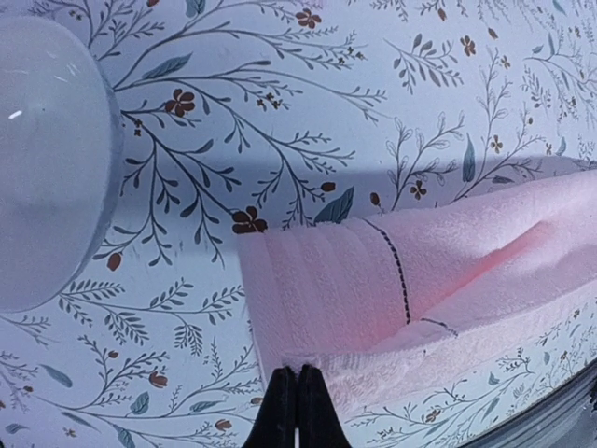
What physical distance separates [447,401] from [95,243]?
0.29 m

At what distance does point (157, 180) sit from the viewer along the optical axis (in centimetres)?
15.7

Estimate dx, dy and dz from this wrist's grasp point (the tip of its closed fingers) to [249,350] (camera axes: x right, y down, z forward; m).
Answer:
(-0.028, 0.028, 0.088)

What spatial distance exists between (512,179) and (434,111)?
9.7cm

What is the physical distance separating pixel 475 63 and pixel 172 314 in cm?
27.2

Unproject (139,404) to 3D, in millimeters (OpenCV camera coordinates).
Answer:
(-103, 123, 169)

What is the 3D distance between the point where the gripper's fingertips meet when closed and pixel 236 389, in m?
0.11

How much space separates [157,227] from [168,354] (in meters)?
0.08

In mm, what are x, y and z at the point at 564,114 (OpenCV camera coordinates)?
(275, -107, 232)

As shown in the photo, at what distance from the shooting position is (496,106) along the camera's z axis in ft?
0.67

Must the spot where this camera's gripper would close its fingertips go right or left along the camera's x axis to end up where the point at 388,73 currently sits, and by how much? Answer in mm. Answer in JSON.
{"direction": "right", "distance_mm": 58}

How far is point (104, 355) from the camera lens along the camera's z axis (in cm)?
16.0

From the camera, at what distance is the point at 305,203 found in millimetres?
178

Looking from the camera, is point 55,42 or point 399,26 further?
point 399,26

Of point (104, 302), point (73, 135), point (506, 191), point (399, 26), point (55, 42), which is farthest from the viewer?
point (506, 191)

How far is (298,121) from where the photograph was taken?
6.75 inches

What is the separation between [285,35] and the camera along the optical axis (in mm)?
163

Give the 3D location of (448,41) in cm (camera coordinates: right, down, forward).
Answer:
(11.1, -12.9, 18.8)

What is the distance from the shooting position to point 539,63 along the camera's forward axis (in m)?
0.22

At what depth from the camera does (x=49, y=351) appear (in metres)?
0.15

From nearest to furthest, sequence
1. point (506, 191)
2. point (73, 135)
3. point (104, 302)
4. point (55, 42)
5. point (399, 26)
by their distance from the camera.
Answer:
1. point (55, 42)
2. point (73, 135)
3. point (104, 302)
4. point (399, 26)
5. point (506, 191)

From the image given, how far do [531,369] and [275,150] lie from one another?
0.36 m

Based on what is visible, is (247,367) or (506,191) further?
(506,191)

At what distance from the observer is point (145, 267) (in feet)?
0.53

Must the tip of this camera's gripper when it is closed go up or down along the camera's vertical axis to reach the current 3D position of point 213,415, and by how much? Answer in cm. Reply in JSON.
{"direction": "down", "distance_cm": 8.1}

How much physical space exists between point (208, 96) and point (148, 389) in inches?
7.15
